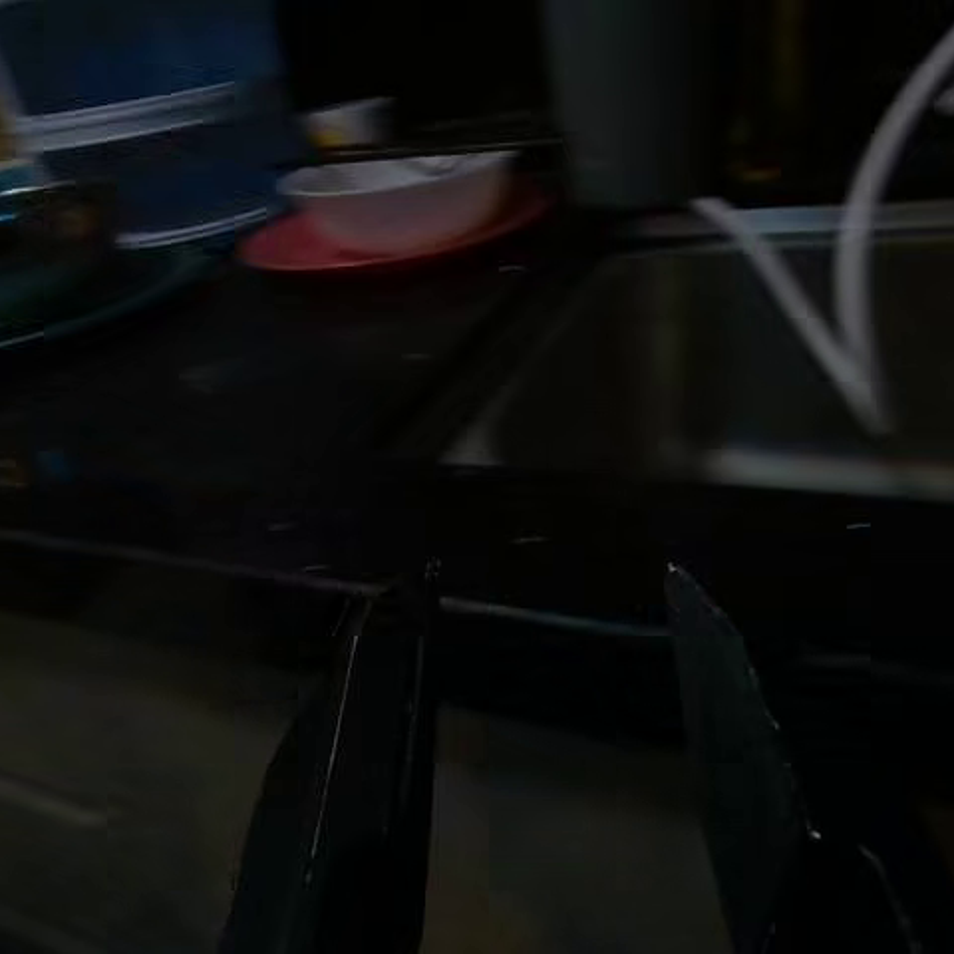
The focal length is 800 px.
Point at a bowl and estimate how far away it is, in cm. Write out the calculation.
Pixel: (390, 207)
Endpoints: (307, 213), (501, 198)
Size in the image = √((501 − 307)² + (213 − 198)²) = 195 px
Real size ≈ 12.9 cm
Depth = focal length × real size ÷ size in the image = 800 × 12.9 ÷ 195 = 52.9 cm
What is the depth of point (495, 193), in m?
0.527
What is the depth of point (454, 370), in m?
0.391
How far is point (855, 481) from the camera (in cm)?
61.5
